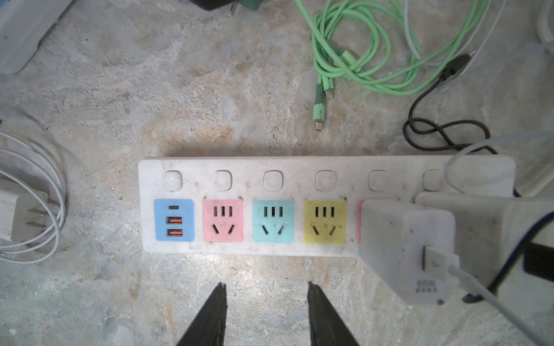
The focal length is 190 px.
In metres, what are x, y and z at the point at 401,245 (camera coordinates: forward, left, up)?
(0.109, -0.075, -0.031)

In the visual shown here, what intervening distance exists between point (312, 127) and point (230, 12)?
0.409ft

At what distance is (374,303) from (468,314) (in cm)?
9.0

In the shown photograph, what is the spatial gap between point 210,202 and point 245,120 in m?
0.08

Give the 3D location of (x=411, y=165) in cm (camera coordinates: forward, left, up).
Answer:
(15.3, -11.4, 1.5)

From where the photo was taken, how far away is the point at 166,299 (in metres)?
0.20

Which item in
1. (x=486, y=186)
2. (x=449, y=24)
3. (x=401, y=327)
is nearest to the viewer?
(x=486, y=186)

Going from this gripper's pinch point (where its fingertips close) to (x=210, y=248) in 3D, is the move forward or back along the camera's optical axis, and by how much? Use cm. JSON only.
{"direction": "forward", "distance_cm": 7.2}

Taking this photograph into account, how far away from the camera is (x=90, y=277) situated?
20.7 cm

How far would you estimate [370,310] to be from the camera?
194 mm

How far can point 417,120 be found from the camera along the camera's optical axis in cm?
17.5

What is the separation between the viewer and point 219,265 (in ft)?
0.65

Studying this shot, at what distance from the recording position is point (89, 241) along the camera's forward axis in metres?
0.20

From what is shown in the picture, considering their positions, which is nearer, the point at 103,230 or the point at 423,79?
the point at 423,79

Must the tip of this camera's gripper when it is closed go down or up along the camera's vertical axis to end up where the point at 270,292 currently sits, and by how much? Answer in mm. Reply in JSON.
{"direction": "down", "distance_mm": 50}

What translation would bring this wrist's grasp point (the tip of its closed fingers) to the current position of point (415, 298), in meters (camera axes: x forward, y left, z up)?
(0.016, -0.086, -0.009)

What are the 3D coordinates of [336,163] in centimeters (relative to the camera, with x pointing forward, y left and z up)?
(15.5, -5.6, 1.7)

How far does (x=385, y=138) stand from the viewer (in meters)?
0.18

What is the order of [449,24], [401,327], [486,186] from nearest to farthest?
1. [486,186]
2. [449,24]
3. [401,327]

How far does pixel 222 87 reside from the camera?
0.18 m

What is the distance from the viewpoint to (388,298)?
7.58 inches

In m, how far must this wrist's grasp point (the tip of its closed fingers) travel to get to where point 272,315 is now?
0.13

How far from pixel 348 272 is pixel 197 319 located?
0.17 metres

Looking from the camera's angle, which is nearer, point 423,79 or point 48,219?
point 423,79

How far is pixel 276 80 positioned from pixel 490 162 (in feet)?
0.60

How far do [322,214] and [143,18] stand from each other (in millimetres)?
237

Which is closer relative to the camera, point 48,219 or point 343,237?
point 343,237
